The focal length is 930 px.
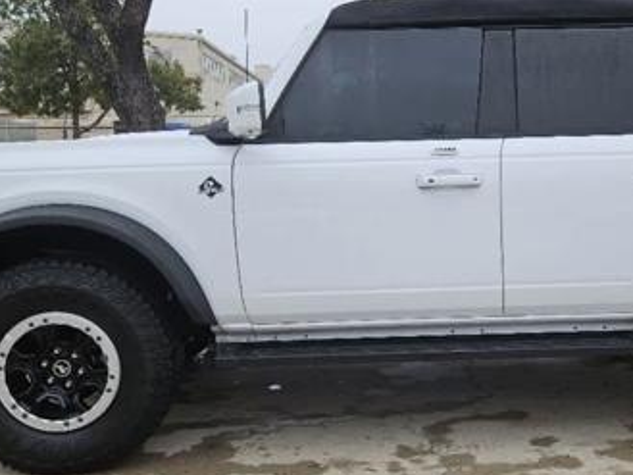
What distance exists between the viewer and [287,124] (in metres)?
4.02

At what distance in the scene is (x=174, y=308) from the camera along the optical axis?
4.27m

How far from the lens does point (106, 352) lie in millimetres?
3974

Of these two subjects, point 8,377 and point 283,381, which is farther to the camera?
point 283,381

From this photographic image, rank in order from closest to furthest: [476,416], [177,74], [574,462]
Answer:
[574,462]
[476,416]
[177,74]

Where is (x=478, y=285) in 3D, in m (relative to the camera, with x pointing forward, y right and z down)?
(3.94, 0.69, 0.21)

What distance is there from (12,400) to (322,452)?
4.41 ft

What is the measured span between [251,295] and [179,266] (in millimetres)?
321

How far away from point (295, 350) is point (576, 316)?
1242 millimetres

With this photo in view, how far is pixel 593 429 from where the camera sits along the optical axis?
436 cm

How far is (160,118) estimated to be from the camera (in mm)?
12165

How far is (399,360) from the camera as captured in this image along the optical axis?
4012 mm

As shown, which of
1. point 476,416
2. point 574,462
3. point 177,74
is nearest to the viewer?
point 574,462

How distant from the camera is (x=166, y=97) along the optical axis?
38732mm

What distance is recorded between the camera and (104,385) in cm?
403

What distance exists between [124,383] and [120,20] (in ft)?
28.8

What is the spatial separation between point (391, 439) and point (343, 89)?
1645 mm

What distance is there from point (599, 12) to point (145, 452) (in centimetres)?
286

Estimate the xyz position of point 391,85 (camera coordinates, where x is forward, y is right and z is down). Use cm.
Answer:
(403, 33, -66)

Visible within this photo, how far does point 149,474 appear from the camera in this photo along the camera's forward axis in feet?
13.4

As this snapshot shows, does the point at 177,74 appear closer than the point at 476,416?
No

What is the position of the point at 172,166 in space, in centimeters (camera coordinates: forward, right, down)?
(398, -60, -30)

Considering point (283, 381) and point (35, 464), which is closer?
point (35, 464)
